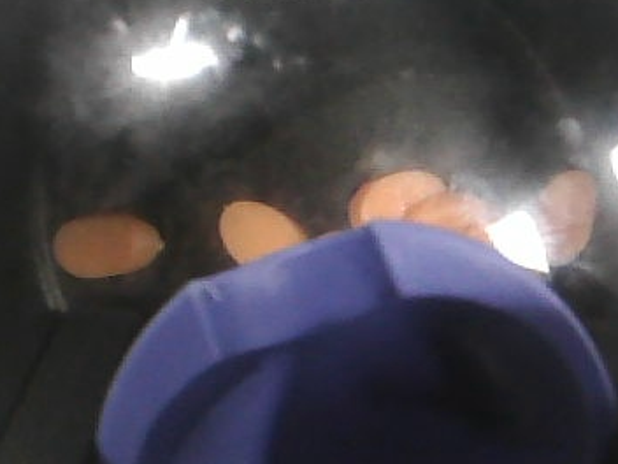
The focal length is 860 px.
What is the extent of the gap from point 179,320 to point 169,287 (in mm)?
181

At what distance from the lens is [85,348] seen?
0.099 m

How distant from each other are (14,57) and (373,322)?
10.9cm

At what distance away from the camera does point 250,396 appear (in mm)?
86

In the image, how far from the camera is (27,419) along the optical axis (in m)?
0.088

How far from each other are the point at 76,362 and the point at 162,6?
99 mm

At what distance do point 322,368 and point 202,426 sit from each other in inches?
0.50

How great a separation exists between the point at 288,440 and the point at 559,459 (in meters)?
0.028

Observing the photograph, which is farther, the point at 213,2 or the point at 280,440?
the point at 213,2

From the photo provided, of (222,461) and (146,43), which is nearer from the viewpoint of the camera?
(222,461)

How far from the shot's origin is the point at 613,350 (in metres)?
0.099

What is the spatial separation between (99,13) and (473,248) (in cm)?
11.0

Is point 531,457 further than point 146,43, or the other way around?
point 146,43

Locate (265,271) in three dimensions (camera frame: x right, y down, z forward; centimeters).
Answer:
(-0.4, 0.4, 8.4)

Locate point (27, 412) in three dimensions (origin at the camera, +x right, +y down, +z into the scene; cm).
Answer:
(-2.8, 1.8, 8.9)

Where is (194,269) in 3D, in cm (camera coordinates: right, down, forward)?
(-3.2, 1.0, 24.6)

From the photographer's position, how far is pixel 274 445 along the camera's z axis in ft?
0.291

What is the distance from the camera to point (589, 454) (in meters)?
0.089

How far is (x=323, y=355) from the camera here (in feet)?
0.281

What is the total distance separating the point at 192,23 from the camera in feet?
0.599

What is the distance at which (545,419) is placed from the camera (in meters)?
0.089
